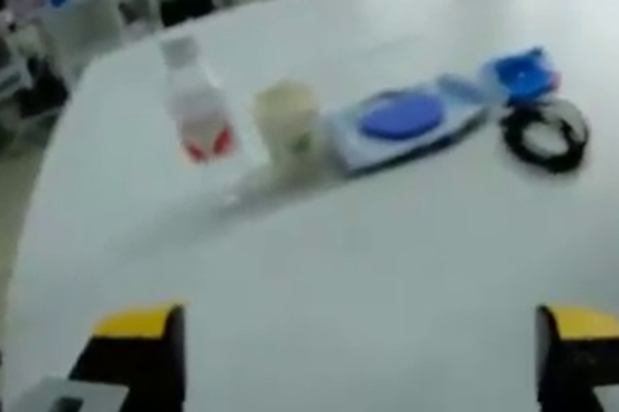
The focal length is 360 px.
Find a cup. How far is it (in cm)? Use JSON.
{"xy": [284, 110], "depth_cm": 33.6}
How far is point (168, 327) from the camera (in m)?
0.090
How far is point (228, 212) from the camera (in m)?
0.341
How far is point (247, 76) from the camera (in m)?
0.588
